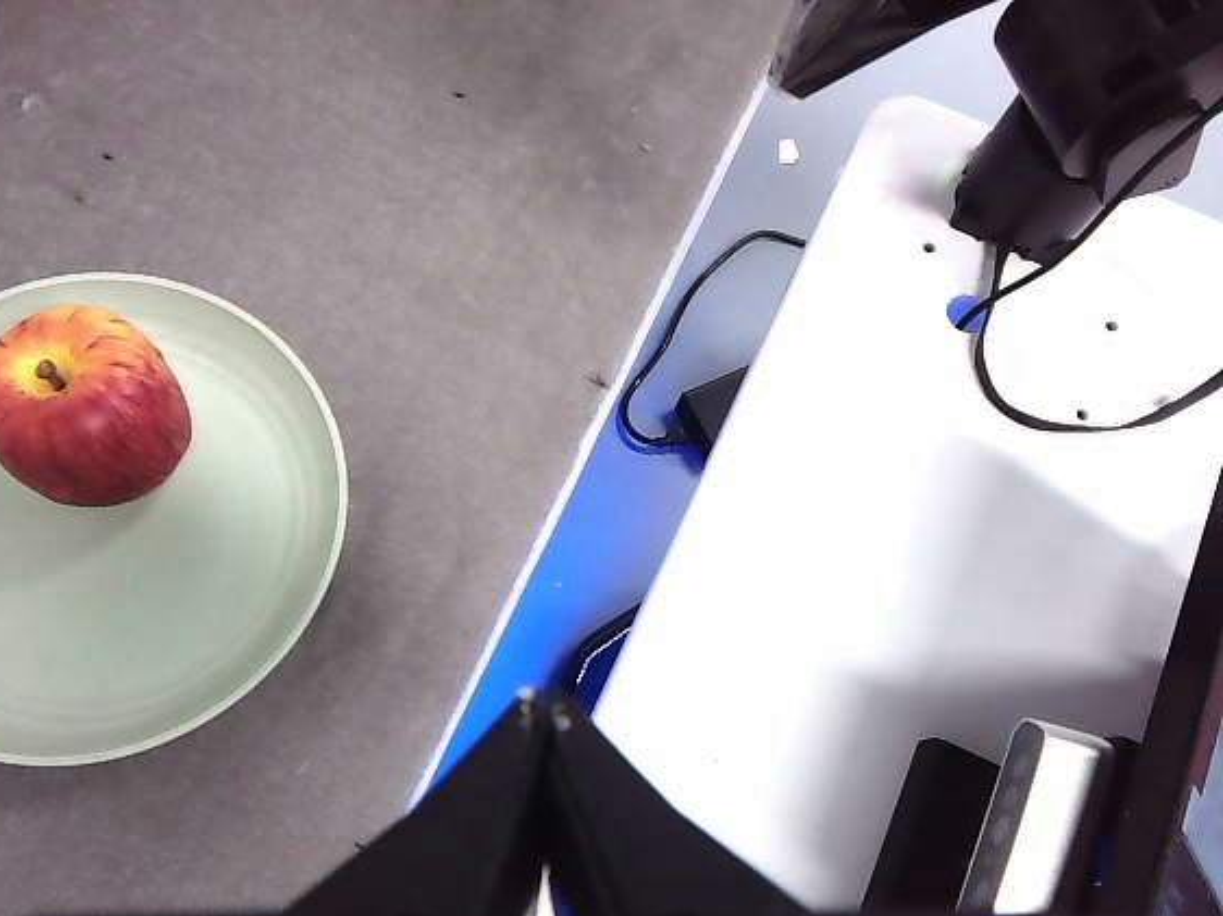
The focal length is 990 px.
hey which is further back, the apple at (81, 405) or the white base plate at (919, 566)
The white base plate
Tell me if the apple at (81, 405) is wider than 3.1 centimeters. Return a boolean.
True
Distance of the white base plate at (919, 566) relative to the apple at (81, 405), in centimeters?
33.6 centimeters
